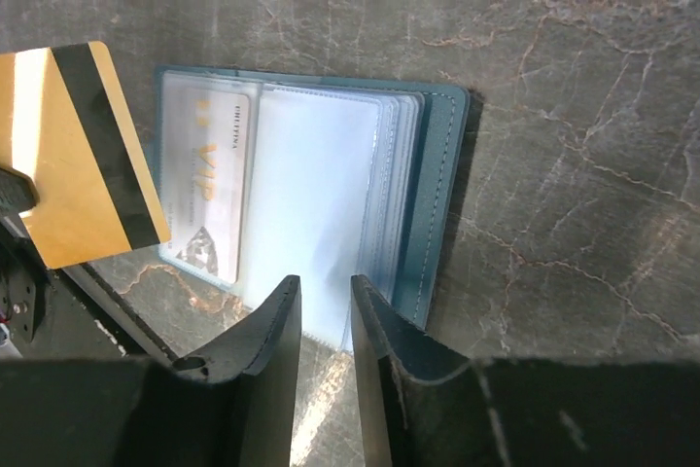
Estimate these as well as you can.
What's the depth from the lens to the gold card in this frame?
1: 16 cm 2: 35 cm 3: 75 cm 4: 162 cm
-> 1
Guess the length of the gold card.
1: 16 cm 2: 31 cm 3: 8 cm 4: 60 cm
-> 3
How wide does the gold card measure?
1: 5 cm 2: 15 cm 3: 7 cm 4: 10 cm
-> 1
